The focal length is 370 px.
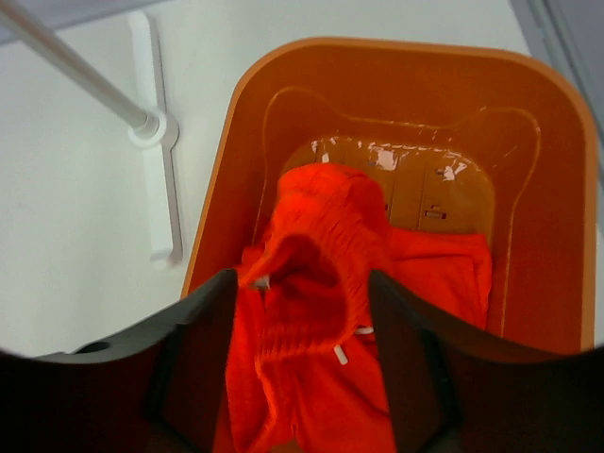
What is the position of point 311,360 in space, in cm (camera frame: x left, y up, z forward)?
(-0.5, -11.5, 32.7)

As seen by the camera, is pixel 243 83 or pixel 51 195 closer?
pixel 243 83

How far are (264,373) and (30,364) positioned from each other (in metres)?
0.26

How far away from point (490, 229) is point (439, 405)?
36.4 centimetres

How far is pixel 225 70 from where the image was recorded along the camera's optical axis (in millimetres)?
509

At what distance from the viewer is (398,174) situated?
1.382 ft

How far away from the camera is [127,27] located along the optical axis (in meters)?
0.55

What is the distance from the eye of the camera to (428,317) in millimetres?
94

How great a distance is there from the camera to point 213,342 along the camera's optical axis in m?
0.11

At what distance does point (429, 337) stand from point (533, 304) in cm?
27.2

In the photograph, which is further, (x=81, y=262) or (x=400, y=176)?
(x=81, y=262)

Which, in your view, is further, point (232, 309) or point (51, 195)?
point (51, 195)

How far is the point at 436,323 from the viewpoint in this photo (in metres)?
0.09

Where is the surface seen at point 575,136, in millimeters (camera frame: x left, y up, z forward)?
(-199, 70, 270)

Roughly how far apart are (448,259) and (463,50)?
0.19 m

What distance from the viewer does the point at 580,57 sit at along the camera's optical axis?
18.37 inches

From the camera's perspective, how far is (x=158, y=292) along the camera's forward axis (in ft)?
1.47

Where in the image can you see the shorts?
(321, 237)
